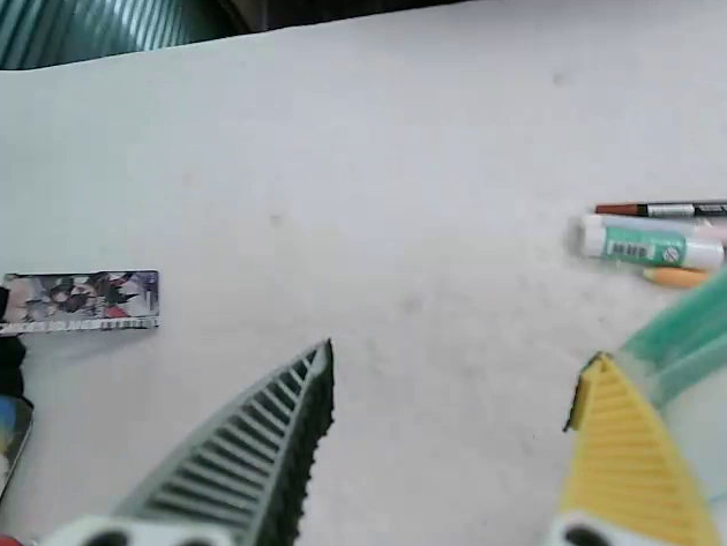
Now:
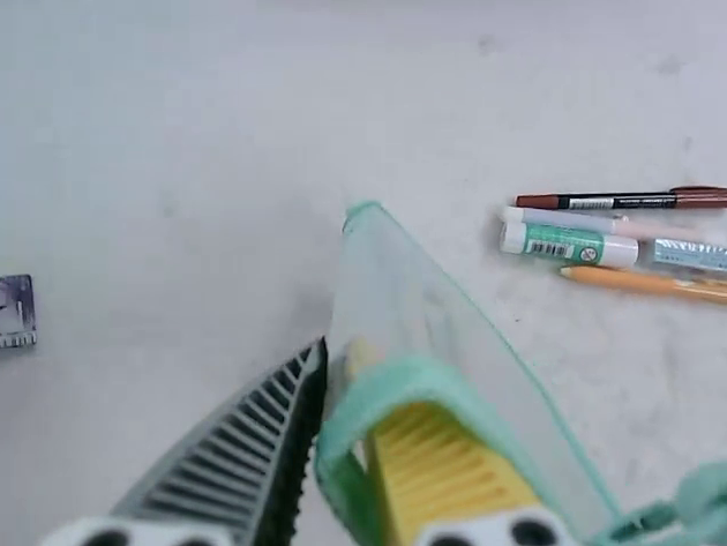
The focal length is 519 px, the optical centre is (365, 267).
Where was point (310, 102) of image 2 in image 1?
[403, 132]
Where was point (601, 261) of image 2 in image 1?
[685, 262]
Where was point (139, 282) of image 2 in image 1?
[248, 279]
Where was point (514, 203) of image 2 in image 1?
[593, 211]
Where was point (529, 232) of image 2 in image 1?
[608, 234]
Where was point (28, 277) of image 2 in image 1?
[155, 272]
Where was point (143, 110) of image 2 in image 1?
[262, 143]
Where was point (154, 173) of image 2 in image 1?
[267, 192]
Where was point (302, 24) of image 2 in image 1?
[398, 73]
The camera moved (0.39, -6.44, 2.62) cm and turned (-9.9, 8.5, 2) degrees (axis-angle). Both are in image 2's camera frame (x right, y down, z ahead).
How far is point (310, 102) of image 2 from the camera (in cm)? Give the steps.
Same point in image 1: (403, 132)
Lens distortion: small
Without the rotation = (403, 132) rotated by (9.9, -8.5, -2) degrees = (319, 30)
Parallax in y = 30 − 102 = -72 px
Pixels from centre = 30 − 267 = -237 px
Depth = (focal length × move down − pixels from centre × move ahead) ÷ parallax = (519 × (-6.44) − (-237) × 2.62) ÷ (-72) = (-3342.36 − (-620.94)) ÷ (-72) = -2721.42 ÷ (-72) = 37.8 cm
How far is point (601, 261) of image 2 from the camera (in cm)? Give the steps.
Same point in image 1: (685, 262)
Lens distortion: small
Without the rotation = (685, 262) rotated by (9.9, -8.5, -2) degrees = (590, 166)
Parallax in y = 166 − 261 = -95 px
Pixels from centre = 166 − 267 = -101 px
Depth = (focal length × move down − pixels from centre × move ahead) ÷ parallax = (519 × (-6.44) − (-101) × 2.62) ÷ (-95) = (-3342.36 − (-264.62)) ÷ (-95) = -3077.74 ÷ (-95) = 32.4 cm
